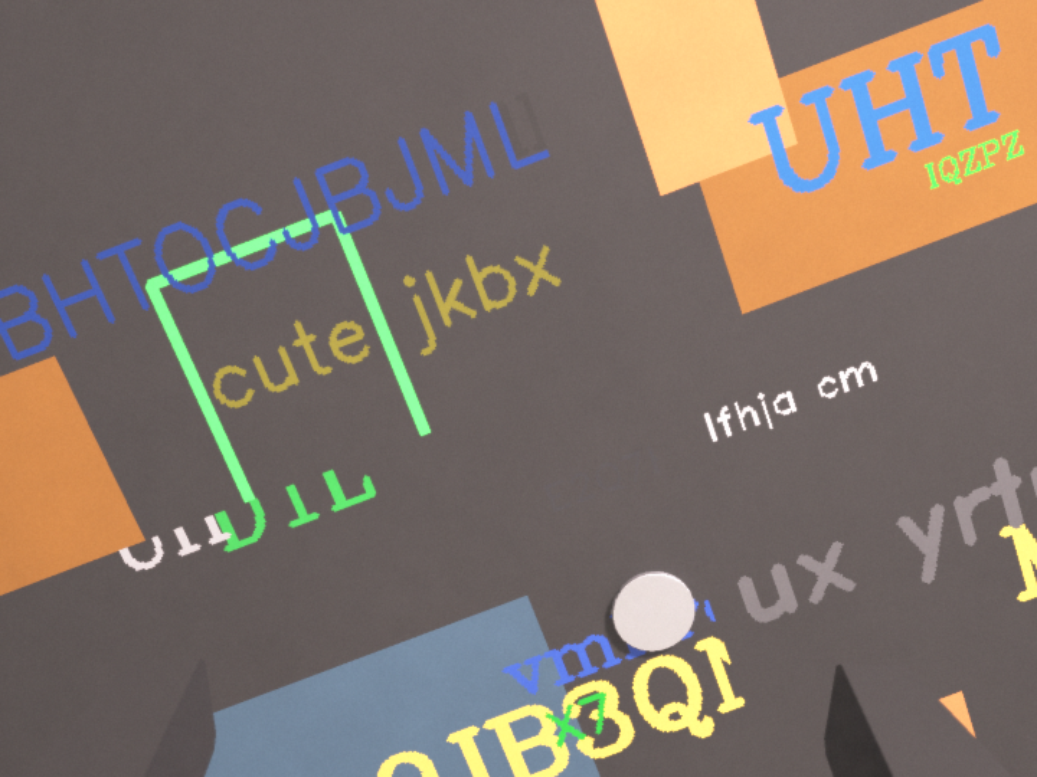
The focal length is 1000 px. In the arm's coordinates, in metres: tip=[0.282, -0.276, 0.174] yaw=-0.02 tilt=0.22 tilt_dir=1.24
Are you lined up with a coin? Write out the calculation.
Coin: at (653, 610)
Spot straight below the gripper: (489, 450)
Offset right in the picture ≈ 0.041 m
Offset up in the picture ≈ -0.040 m
Picture right, in the arm's axes = (cos(yaw), sin(yaw)) = (cos(-0.02), sin(-0.02)) = (1.000, -0.020)
Picture up, in the arm's axes = (-sin(yaw), cos(yaw)) = (0.020, 1.000)
Move = offset right × picture right + offset up × picture up = 0.041 × (1.000, -0.020) + (-0.040) × (0.020, 1.000) = (0.040, -0.041) m
Target = tip + move = (0.282, -0.276) + (0.040, -0.041) = (0.322, -0.317) m
Length of the move = √(0.040² + (-0.041)²) = 0.057 m
Lined up (within 0.02 m)? 0.057 ≥ 0.02, so no
